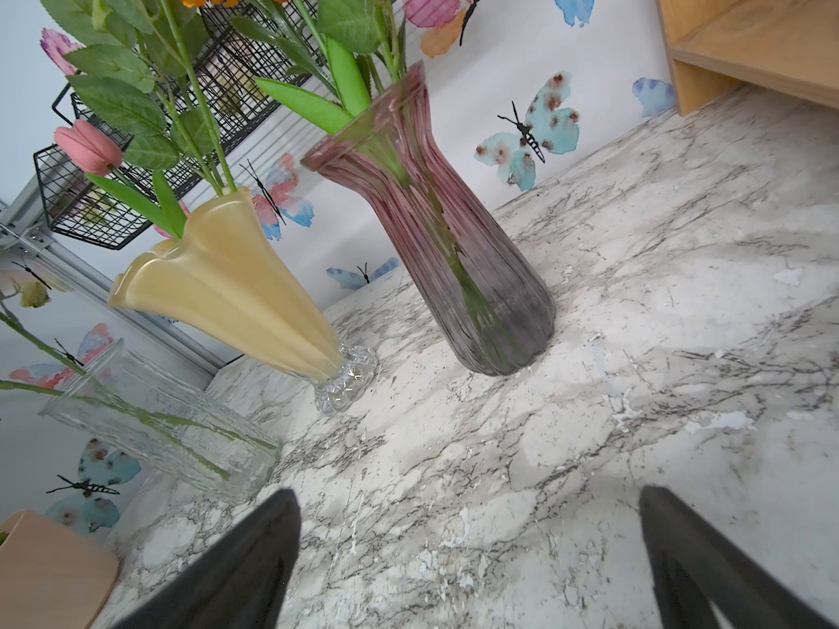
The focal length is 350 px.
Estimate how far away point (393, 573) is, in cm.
24.8
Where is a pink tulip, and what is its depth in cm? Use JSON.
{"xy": [90, 148], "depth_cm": 32.9}
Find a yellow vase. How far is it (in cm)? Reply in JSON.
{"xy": [213, 280], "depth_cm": 29.7}
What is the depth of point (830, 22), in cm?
25.7
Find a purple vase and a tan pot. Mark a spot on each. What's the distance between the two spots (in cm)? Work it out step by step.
Purple vase: pixel (484, 293), depth ≈ 26.6 cm
Tan pot: pixel (44, 583), depth ≈ 37.1 cm
Gap in the image plane ≈ 53.4 cm
Depth gap = 37.1 - 26.6 = 10.5 cm
Total distance = √(gap in the image plane² + depth gap²) = √(53.4² + 10.5²) = 54.4 cm
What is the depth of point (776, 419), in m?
0.187
